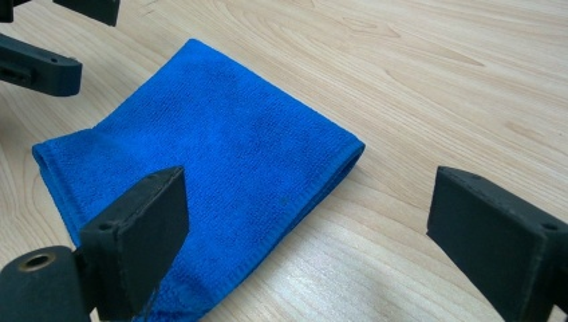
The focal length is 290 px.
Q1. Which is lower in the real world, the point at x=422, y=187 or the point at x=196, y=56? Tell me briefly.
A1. The point at x=422, y=187 is lower.

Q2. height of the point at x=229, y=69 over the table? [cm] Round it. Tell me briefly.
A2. Its height is 4 centimeters.

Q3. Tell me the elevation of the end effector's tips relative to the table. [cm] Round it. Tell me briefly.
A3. The drop is 6 centimeters.

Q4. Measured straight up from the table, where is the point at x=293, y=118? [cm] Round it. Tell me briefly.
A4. Its height is 3 centimeters.

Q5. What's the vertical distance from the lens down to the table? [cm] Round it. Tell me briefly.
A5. It's 15 centimeters up.

